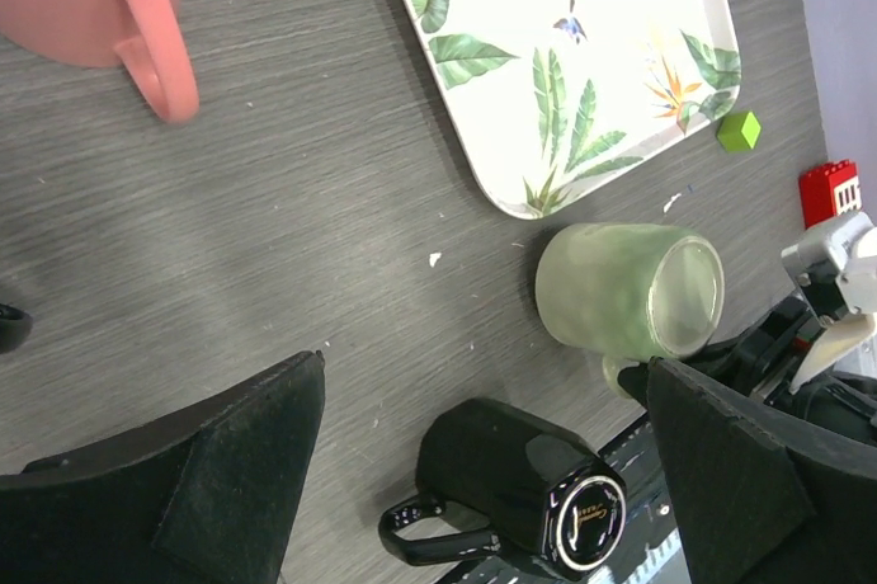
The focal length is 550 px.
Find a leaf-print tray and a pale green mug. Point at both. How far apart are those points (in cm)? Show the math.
Leaf-print tray: at (585, 76), depth ≈ 40.0 cm
Pale green mug: at (630, 279), depth ≈ 31.2 cm
Offset across the image ≈ 15.2 cm
Depth offset = 40.0 − 31.2 = 8.8 cm
Distance = √(offset across the image² + depth offset²) = √(15.2² + 8.8²) = 17.6 cm
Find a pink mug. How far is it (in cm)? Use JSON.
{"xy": [84, 28], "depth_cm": 20.7}
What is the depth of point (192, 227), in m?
0.27
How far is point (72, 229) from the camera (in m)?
0.24
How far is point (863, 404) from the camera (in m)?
0.27
